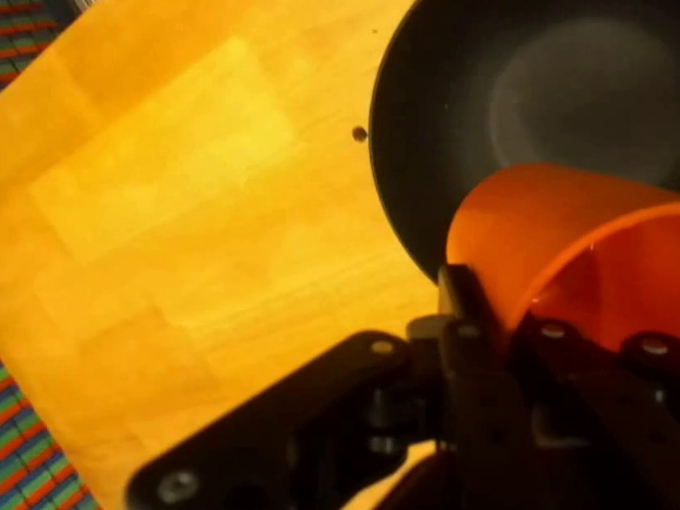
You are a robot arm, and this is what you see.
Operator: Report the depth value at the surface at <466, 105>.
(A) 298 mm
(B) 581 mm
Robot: (A)
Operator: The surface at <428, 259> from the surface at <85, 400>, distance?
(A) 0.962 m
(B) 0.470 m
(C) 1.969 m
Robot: (B)
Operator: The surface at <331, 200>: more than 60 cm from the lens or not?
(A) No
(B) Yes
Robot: (A)
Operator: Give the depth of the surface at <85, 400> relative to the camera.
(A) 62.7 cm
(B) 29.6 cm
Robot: (A)
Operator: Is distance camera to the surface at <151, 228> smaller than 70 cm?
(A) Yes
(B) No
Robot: (A)
